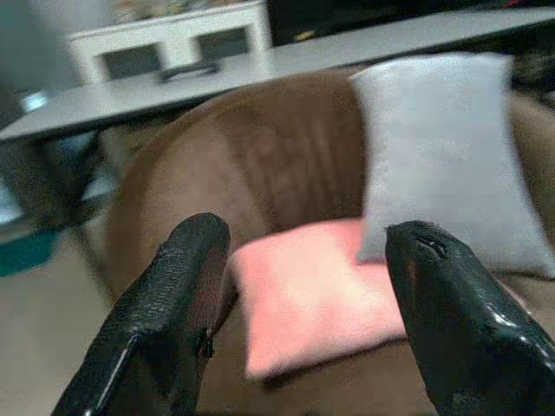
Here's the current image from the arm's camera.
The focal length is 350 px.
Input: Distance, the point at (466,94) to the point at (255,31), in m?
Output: Best guess: 1.038 meters.
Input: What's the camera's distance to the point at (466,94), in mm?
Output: The point at (466,94) sits about 581 millimeters away.
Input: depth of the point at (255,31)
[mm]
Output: Roughly 1394 millimeters from the viewpoint.
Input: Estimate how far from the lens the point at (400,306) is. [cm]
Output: 9.4 centimeters, roughly.
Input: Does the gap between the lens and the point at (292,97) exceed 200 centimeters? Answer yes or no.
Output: No
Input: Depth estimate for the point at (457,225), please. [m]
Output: About 0.501 meters.
